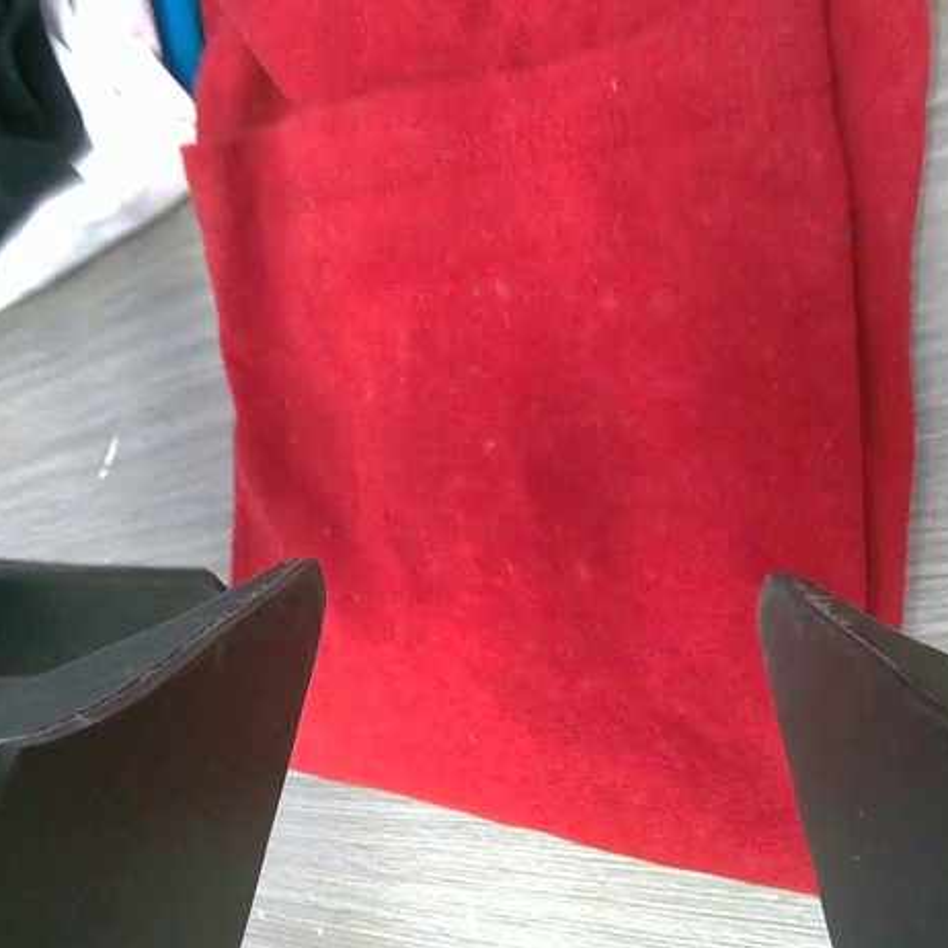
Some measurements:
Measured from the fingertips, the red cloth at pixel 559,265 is 9.4 cm away.
